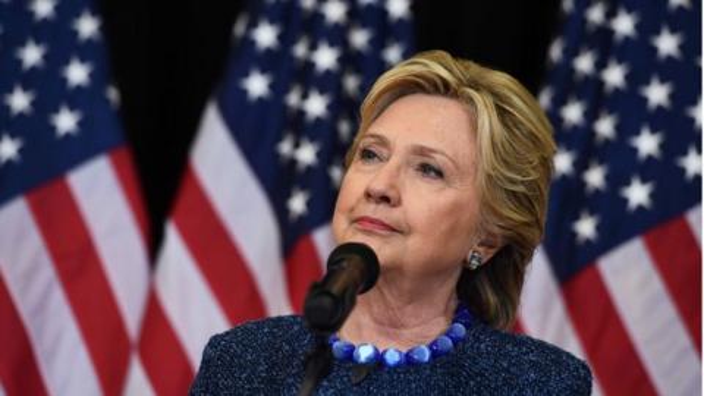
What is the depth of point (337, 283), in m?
2.86
